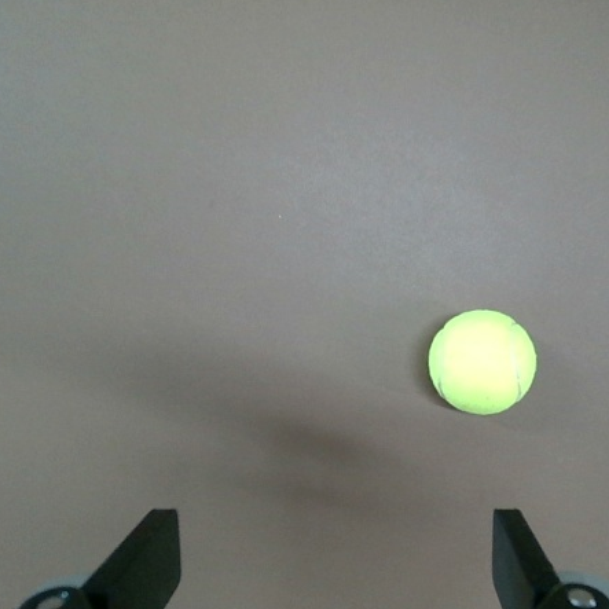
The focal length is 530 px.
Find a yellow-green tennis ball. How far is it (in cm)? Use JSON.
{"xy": [481, 355], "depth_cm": 31.7}
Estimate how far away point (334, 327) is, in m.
0.370
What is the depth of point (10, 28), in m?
0.352
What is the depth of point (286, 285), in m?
0.367
